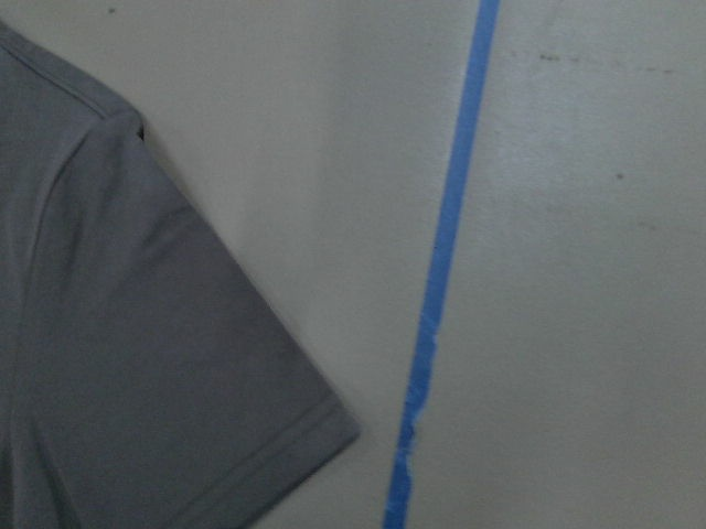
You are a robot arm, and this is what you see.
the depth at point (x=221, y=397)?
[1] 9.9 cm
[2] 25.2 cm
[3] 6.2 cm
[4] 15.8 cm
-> [2]
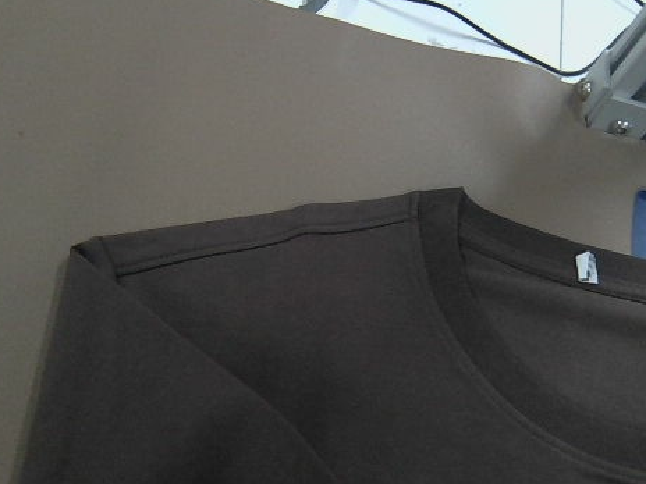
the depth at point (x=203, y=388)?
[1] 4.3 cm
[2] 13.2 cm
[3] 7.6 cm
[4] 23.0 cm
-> [4]
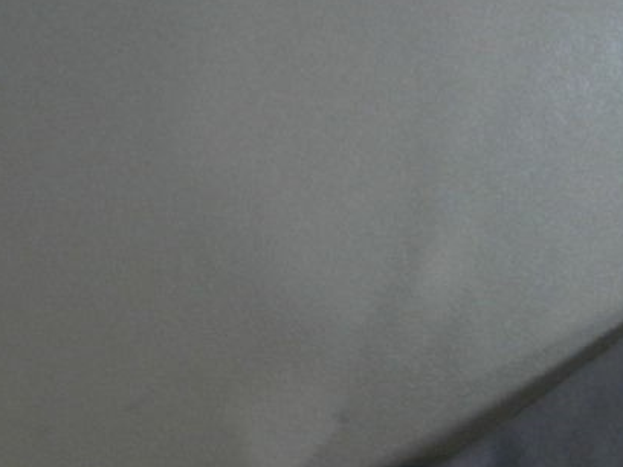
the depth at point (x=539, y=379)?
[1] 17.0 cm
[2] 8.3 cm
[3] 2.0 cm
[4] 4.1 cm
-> [1]
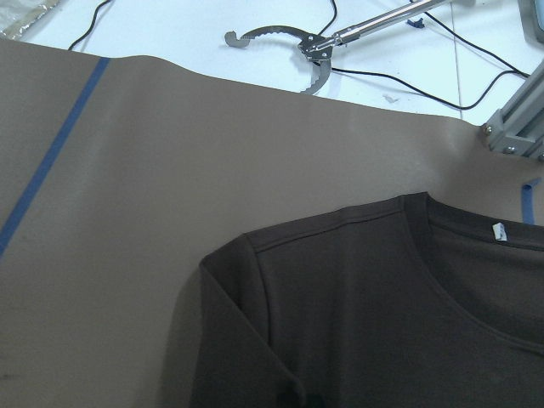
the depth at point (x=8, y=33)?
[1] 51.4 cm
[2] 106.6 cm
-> [1]
